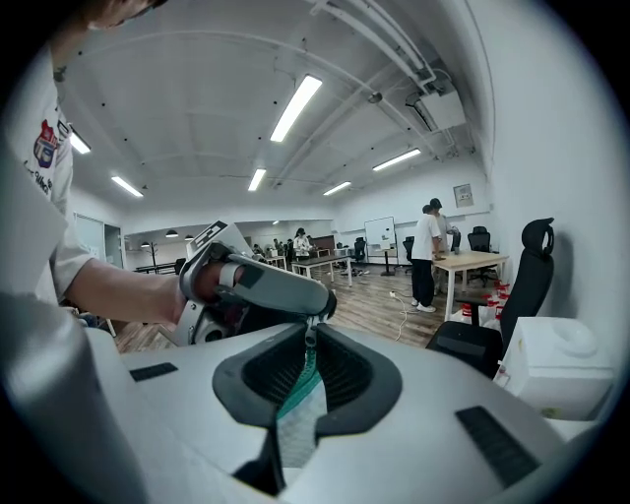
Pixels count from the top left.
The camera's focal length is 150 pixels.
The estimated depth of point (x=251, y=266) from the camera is 0.4 feet.
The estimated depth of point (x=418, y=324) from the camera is 5.2 feet.
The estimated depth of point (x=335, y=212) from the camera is 22.0 feet.
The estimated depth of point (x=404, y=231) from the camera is 14.8 feet.
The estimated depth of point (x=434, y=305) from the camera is 6.2 feet.
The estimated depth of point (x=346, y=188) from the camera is 19.5 feet.
